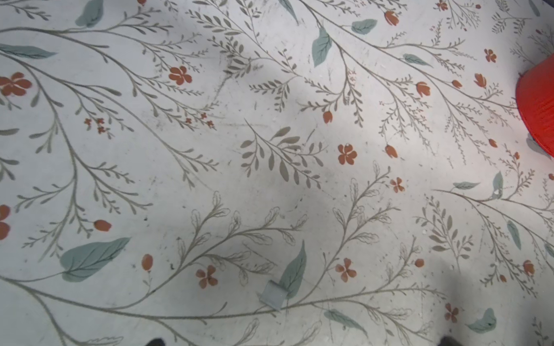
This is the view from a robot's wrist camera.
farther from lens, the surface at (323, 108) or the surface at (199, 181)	The surface at (323, 108).
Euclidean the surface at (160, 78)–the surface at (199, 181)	7 cm.
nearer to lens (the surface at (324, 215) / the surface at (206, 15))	The surface at (324, 215).
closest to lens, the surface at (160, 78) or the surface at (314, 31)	The surface at (160, 78).
